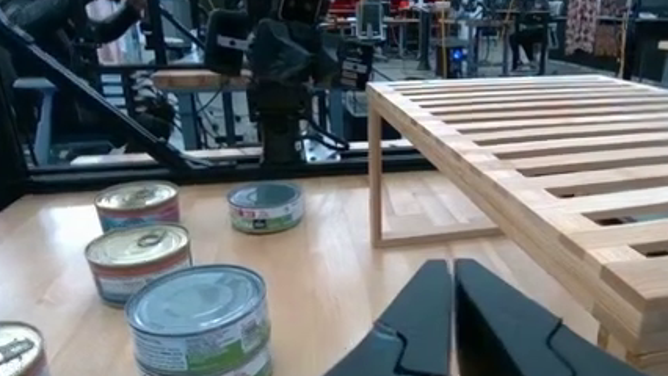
**What distance is there between pixel x=458, y=206 and pixel x=406, y=33 in cm?**
378.1

**Compute the depth of pixel x=275, y=179 in camera coordinates. Report lengths in cm.**
74.6

**Checking: how far is pixel x=458, y=206 from my camera right now in cm?**
59.8

**how far away is pixel x=406, y=33 from the camera in this shot
Report lengths in cm.**
413.0

**Compared with pixel x=101, y=350, is pixel x=491, y=27 farther from the camera?**
Yes.

**In this picture, how far from the camera is pixel x=435, y=25 in cm?**
406.9

